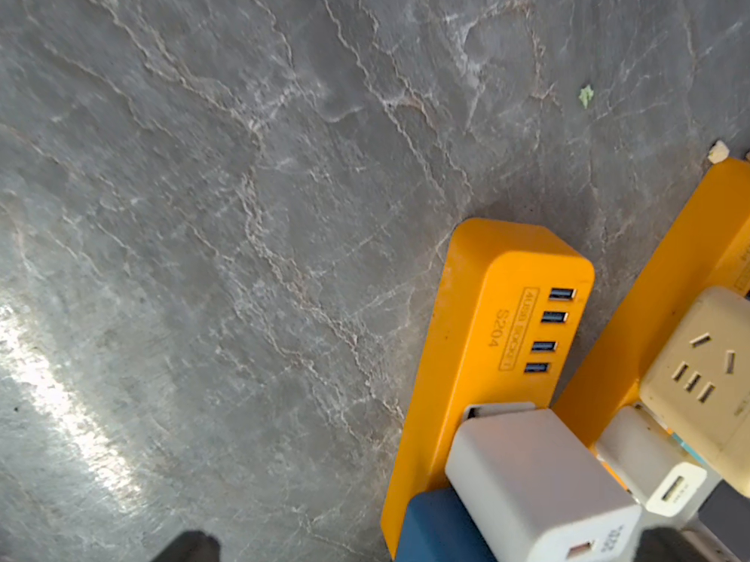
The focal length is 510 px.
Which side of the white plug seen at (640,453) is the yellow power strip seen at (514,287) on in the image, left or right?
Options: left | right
left
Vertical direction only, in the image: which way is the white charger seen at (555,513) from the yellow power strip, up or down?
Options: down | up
down
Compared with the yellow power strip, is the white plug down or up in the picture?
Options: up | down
down
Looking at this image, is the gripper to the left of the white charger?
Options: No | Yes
Yes
